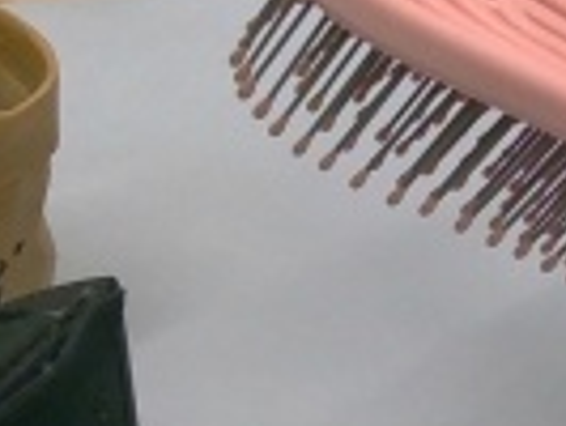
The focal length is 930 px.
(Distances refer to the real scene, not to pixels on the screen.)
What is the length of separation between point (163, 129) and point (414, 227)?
10.0 cm

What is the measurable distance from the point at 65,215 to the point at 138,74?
3.93 inches

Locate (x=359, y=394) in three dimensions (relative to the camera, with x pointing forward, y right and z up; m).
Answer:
(0.268, 0.023, -0.052)

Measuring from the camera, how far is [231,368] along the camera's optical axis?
10.51 inches

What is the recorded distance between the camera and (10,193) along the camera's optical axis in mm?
219

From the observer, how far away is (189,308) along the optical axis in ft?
0.934

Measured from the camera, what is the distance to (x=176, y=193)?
330 mm

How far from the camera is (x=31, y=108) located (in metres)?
0.213

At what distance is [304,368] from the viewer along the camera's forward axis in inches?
10.69

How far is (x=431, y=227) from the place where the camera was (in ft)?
1.131

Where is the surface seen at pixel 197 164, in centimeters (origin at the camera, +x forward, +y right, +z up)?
(34.9, -2.8, 1.7)

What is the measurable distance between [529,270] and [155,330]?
0.140m

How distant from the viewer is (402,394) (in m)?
0.271

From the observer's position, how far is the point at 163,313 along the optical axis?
28.1 cm

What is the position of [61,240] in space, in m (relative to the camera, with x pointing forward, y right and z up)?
(0.300, -0.064, -0.009)
